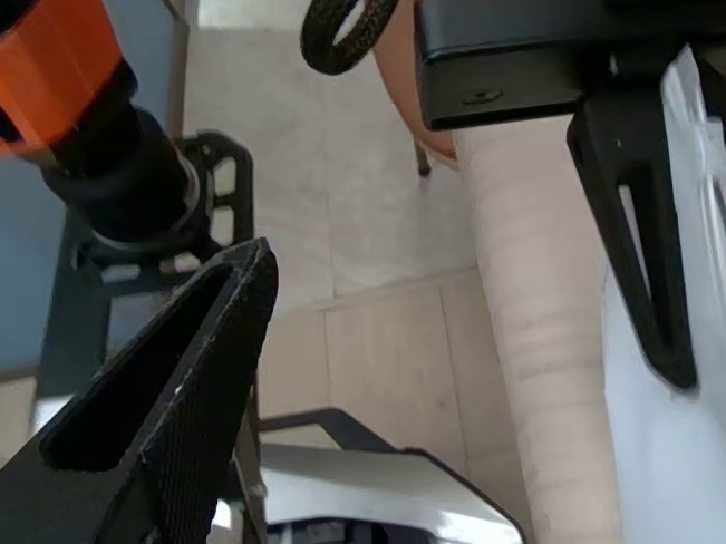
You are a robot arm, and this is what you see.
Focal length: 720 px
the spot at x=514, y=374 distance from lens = 29.8 centimeters
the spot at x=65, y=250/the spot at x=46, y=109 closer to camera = the spot at x=46, y=109
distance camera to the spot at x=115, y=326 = 58.1 centimeters
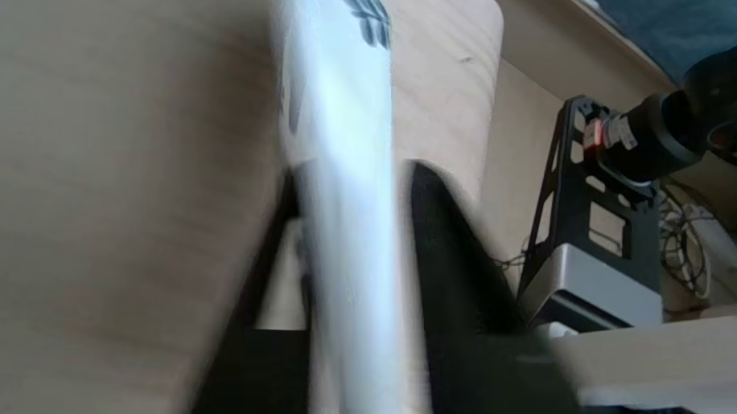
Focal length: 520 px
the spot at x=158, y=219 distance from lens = 19.3 centimeters
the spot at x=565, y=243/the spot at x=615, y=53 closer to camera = the spot at x=565, y=243
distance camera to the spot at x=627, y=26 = 131.3 centimeters
